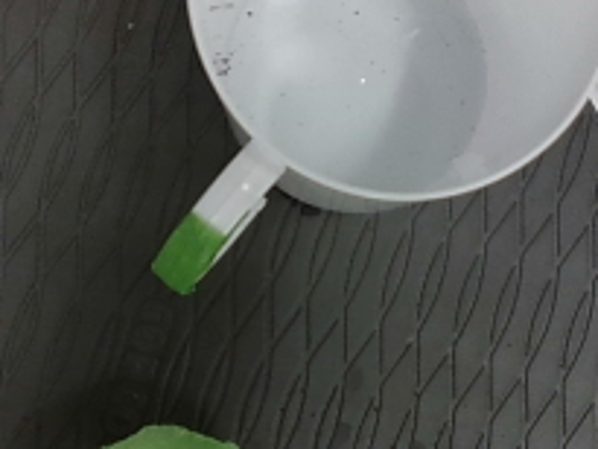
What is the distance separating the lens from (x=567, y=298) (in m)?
0.234

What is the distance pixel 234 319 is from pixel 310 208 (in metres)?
0.035

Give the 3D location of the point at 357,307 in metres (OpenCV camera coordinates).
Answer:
(0.015, 0.022, 0.230)

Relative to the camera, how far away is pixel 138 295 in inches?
8.89

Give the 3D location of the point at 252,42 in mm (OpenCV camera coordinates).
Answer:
(-11, -45, 223)

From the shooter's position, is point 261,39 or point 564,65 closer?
point 564,65

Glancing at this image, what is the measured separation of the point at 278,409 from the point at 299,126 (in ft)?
0.235

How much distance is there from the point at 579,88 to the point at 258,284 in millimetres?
100

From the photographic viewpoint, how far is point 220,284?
0.228m

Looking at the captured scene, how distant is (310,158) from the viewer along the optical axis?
0.222 meters

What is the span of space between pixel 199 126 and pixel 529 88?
8.5cm

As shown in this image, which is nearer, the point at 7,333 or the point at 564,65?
the point at 564,65

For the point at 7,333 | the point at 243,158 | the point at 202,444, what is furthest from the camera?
the point at 7,333

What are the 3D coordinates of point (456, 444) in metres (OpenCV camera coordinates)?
(0.041, 0.057, 0.228)

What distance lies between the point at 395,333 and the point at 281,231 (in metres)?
0.040

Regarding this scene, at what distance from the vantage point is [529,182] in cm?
23.6

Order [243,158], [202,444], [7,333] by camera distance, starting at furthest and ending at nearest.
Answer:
[7,333], [202,444], [243,158]

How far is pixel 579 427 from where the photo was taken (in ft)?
0.756

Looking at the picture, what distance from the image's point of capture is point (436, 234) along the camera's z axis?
234mm

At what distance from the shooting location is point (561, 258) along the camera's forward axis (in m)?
0.235

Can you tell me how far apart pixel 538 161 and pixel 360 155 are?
51mm

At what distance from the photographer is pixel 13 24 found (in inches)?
9.06

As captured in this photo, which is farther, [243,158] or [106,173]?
[106,173]
